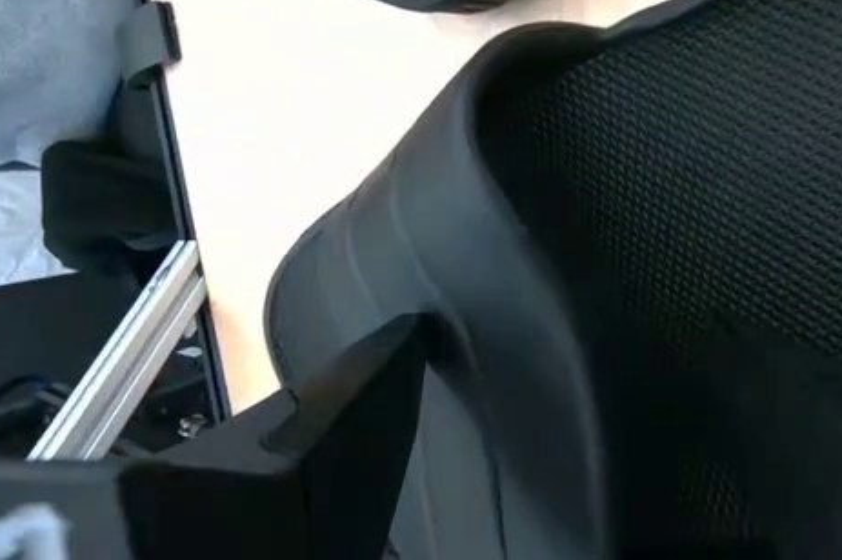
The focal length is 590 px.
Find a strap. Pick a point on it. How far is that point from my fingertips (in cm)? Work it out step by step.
Where the fingertips would meet: at (563, 333), depth ≈ 10.9 cm
Strap: at (146, 35), depth ≈ 24.9 cm
Forward = object depth - fingertip depth = 24.9 - 10.9 = 14.0 cm
Right of the fingertips ≈ -16.5 cm
Down from the fingertips ≈ -10.4 cm
Distance = √(forward² + right² + down²) = √(14.0² + (-16.5)² + (-10.4)²) = 24.0 cm
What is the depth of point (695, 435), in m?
0.10
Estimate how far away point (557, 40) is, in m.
0.10
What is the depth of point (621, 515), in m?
0.09
